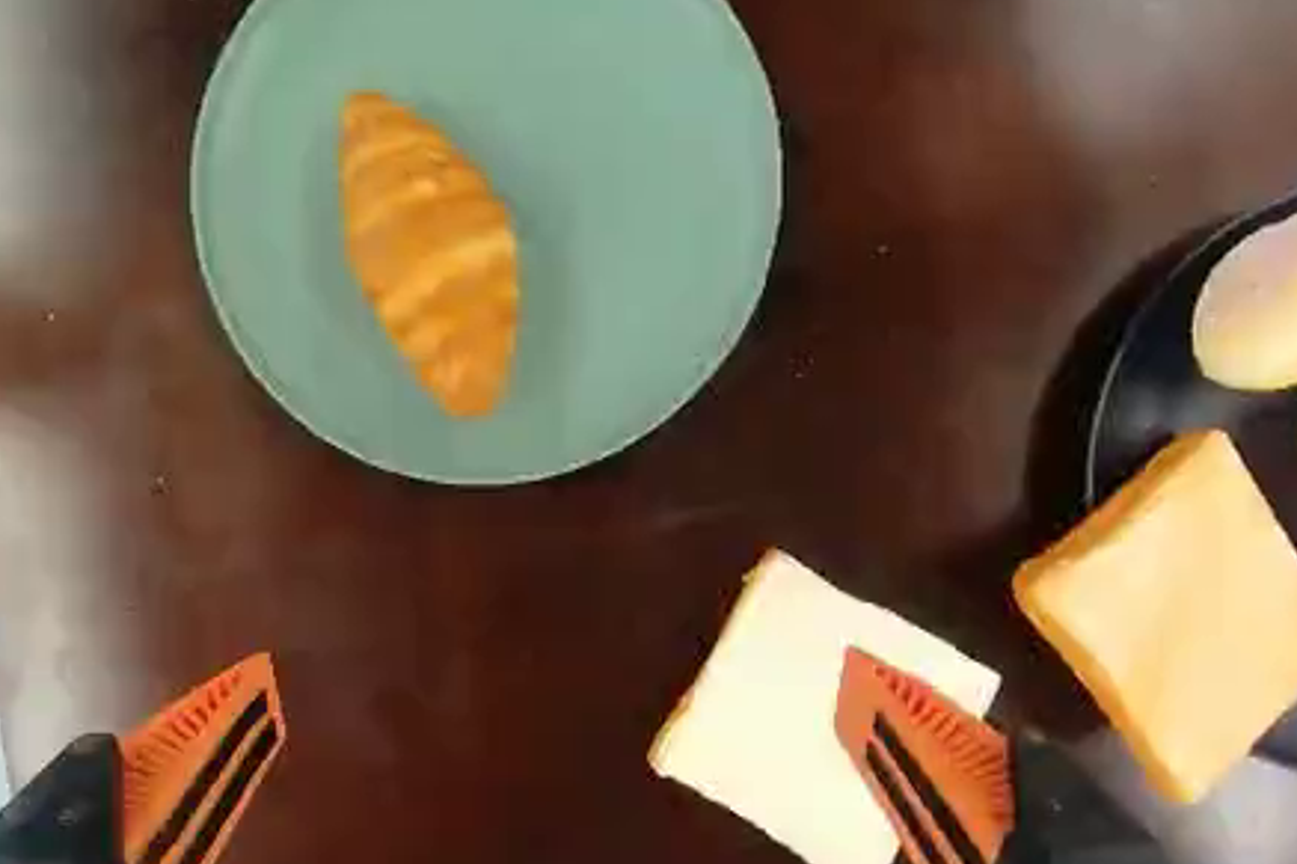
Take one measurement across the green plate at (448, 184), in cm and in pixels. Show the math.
True size ≈ 25.3 cm
Edges: (191, 184), (779, 184)
Size in the image = 779 - 191 = 588 px
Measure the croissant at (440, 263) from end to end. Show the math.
True size ≈ 13.4 cm
Edges: (356, 94), (503, 388)
Size in the image = sqrt((503 - 356)^2 + (388 - 94)^2) = 329 px
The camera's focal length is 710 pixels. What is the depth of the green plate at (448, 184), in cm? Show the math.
Depth = focal length * true size / size in the image = 710 * 25.3 / 588 = 30.5 cm
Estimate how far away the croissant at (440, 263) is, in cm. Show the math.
Depth = focal length * true size / size in the image = 710 * 13.4 / 329 = 28.9 cm
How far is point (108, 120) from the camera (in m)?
0.32
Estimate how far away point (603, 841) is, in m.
0.33
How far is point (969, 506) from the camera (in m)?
0.31
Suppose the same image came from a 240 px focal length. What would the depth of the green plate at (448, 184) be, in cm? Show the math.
Depth = focal length * true size / size in the image = 240 * 25.3 / 588 = 10.3 cm
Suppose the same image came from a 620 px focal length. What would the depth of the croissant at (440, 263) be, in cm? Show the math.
Depth = focal length * true size / size in the image = 620 * 13.4 / 329 = 25.3 cm
